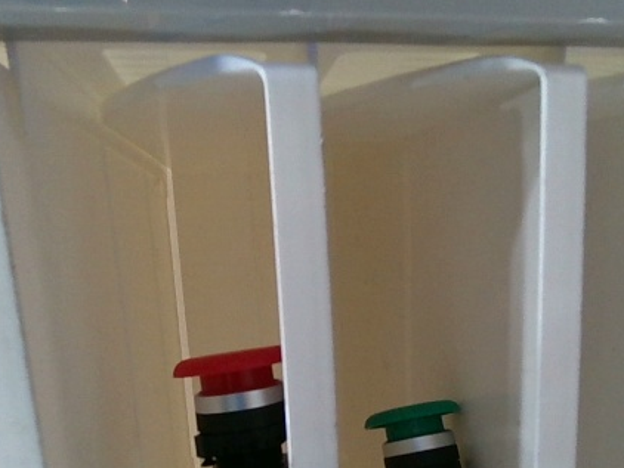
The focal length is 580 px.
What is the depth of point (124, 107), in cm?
16.8
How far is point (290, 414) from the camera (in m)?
0.133
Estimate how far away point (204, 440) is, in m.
0.193
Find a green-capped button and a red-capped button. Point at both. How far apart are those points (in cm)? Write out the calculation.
Green-capped button: pixel (420, 418), depth ≈ 22.2 cm
Red-capped button: pixel (234, 372), depth ≈ 19.8 cm
Offset across the image ≈ 7.0 cm
Depth offset = 22.2 - 19.8 = 2.4 cm
Total distance = sqrt(offset across the image^2 + depth offset^2) = sqrt(7.0^2 + 2.4^2) = 7.4 cm
